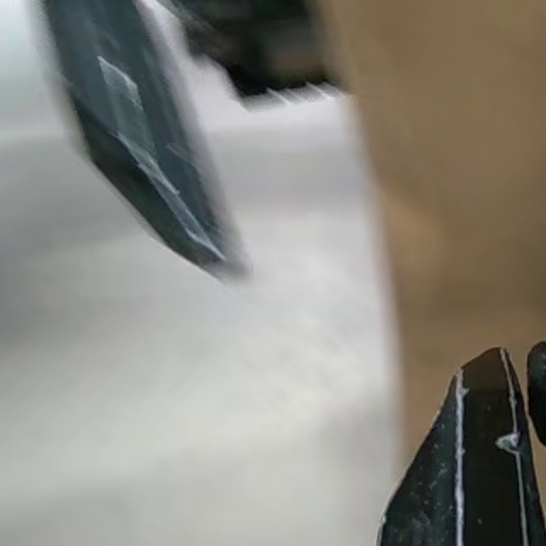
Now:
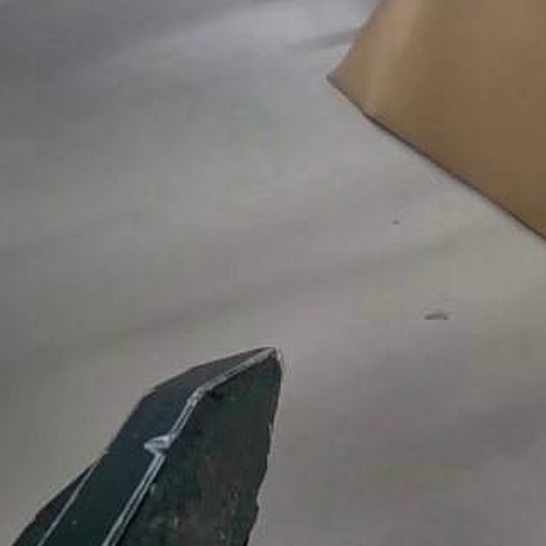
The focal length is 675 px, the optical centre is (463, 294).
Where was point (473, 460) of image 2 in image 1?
out of view
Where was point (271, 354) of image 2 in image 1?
on the gripper
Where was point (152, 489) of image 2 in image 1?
on the gripper
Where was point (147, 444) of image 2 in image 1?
on the gripper
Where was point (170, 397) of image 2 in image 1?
on the gripper
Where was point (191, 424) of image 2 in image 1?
on the gripper
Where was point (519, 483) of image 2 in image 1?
out of view
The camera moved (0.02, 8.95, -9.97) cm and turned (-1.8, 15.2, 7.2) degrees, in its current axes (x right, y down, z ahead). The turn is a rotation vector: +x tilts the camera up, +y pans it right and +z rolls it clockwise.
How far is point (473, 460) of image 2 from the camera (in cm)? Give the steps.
In image 1: out of view, so can't triangulate
Depth by eye ≈ 19.2 cm
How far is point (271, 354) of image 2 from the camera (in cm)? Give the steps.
In image 1: it moves with the camera, so can't triangulate
Depth by eye ≈ 9.8 cm
